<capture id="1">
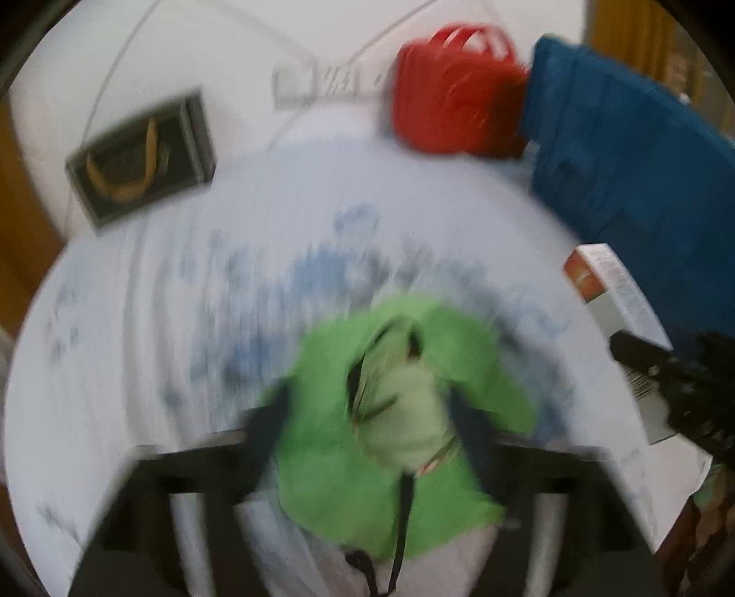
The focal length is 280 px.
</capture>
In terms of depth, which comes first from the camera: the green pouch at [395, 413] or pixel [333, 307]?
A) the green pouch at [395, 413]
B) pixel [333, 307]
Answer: A
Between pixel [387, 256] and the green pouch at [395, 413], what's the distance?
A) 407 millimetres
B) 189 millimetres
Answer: B
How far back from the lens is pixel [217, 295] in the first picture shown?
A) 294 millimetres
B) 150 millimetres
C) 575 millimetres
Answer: A
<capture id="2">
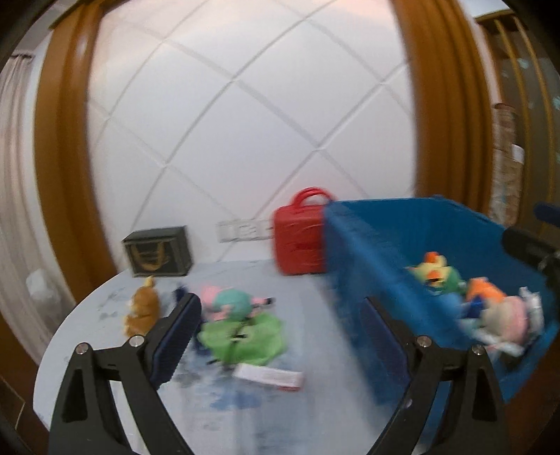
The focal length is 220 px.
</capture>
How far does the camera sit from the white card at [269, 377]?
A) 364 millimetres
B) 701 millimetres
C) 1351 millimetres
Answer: A
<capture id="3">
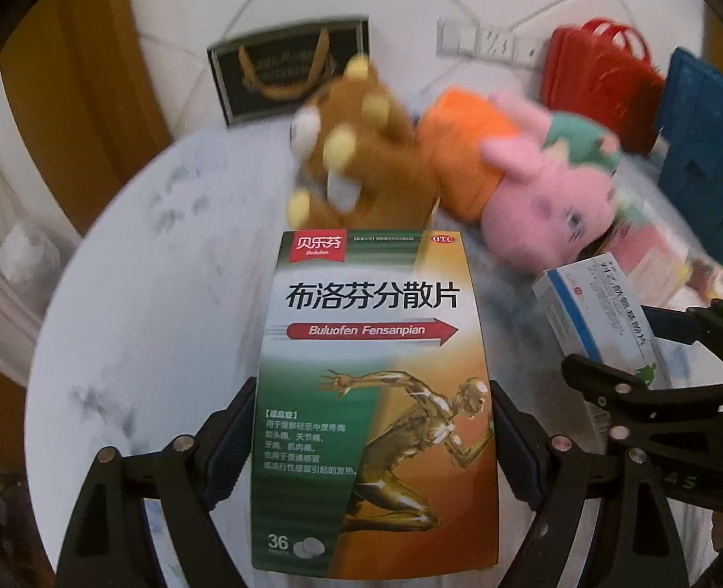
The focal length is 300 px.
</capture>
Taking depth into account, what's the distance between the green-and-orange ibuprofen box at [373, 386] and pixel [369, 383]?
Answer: 2 millimetres
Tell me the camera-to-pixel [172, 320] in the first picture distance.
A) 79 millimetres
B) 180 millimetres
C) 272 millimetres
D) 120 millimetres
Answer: C
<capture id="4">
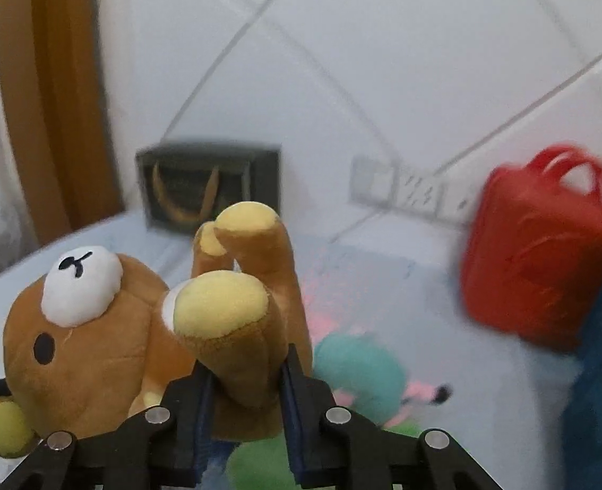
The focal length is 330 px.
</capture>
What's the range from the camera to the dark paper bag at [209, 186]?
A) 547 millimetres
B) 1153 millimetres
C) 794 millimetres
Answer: A
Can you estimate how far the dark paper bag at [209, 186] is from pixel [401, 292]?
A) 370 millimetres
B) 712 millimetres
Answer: A
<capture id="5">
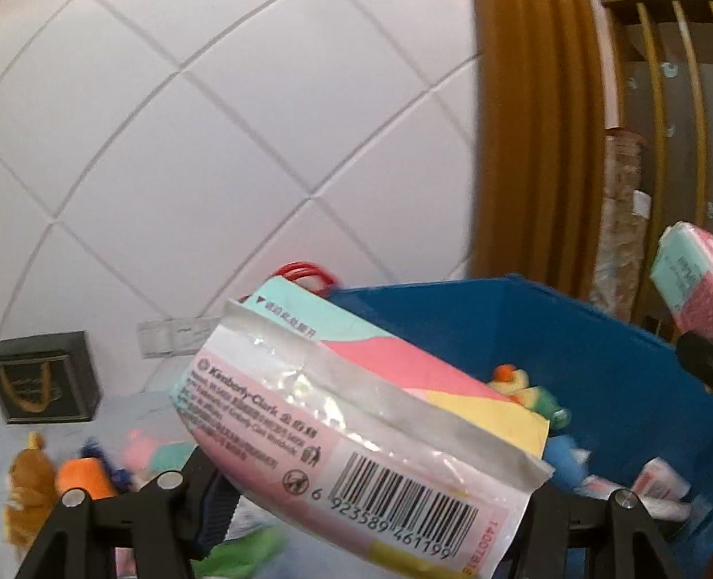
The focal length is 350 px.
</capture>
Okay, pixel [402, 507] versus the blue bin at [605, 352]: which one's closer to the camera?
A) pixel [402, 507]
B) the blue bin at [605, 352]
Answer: A
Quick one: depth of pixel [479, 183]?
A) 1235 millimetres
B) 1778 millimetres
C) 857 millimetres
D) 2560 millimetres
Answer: C
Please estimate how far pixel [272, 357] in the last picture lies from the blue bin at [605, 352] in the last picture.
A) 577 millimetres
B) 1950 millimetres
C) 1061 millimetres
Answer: A
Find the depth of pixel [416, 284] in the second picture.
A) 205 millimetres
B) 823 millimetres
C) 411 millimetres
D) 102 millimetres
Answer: A
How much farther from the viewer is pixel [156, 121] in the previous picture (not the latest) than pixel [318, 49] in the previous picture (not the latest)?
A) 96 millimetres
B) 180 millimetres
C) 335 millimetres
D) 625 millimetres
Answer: B
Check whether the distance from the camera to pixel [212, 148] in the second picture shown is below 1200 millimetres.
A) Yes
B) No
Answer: A
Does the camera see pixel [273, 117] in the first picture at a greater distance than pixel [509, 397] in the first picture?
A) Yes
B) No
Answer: A
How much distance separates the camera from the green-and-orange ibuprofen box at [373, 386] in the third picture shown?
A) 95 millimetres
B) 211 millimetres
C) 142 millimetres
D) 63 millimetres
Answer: A
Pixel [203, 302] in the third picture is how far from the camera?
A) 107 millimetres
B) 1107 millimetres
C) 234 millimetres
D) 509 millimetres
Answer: C
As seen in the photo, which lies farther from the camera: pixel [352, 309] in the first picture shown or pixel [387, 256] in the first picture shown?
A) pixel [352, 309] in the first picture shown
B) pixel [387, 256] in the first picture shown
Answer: B
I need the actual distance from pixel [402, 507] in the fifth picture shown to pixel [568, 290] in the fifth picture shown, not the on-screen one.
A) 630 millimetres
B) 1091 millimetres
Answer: B
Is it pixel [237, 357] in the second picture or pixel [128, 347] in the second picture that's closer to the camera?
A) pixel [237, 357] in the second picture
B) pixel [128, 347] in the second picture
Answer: B
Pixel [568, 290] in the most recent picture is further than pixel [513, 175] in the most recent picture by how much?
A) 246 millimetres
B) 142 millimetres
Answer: B
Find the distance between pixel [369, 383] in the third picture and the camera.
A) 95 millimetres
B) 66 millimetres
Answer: A
